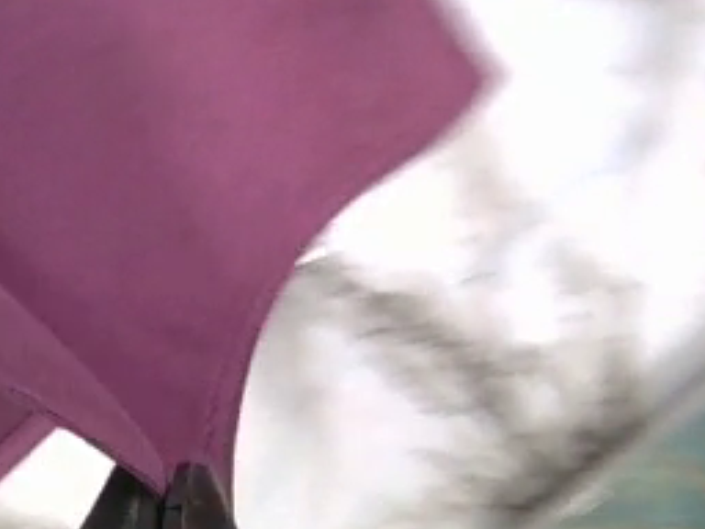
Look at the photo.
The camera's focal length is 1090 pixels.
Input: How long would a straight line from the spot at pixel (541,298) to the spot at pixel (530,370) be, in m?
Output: 0.021
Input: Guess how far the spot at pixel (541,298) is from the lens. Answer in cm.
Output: 29.5
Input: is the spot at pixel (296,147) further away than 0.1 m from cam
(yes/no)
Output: Yes.
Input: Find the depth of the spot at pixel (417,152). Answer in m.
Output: 0.269
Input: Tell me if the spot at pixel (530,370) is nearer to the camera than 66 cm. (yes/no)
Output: Yes.
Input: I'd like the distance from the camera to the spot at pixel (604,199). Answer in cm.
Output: 29.0
